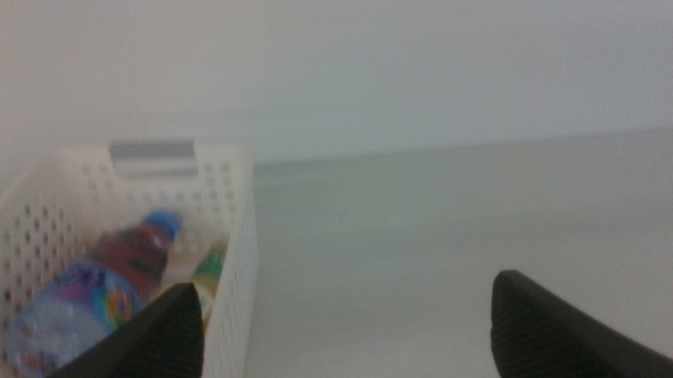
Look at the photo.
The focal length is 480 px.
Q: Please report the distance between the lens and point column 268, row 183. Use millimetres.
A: 627
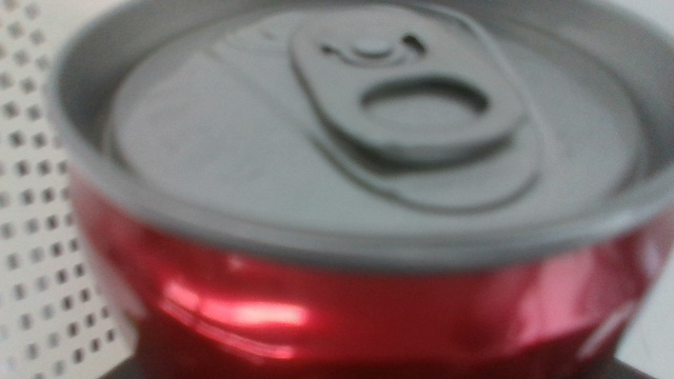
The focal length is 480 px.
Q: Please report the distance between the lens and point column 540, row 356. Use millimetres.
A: 78
